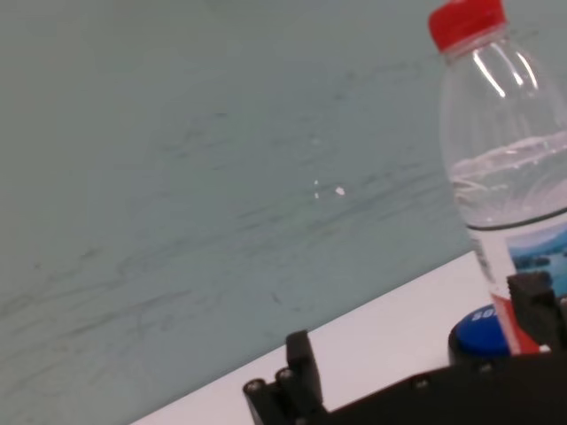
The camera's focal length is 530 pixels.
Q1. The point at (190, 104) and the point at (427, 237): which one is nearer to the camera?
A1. point at (190, 104)

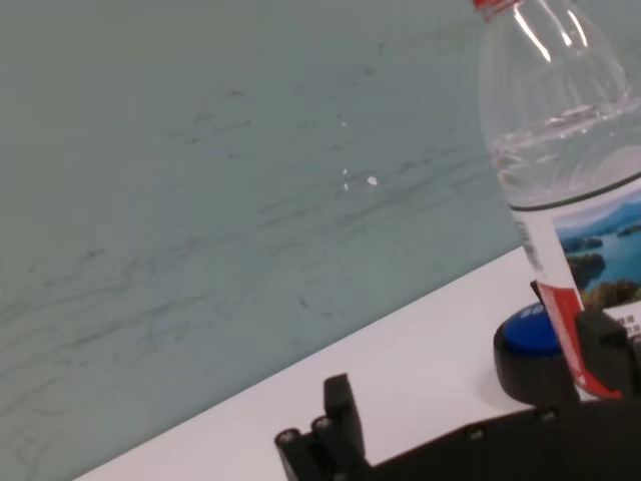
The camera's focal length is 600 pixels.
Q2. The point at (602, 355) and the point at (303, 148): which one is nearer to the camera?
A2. point at (602, 355)

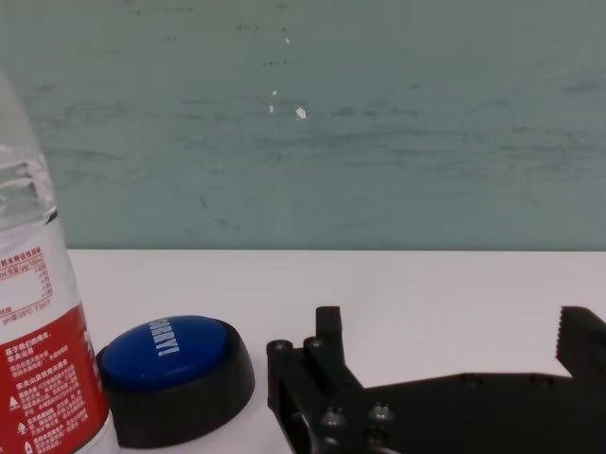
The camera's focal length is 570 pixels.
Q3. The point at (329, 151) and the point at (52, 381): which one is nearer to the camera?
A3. point at (52, 381)

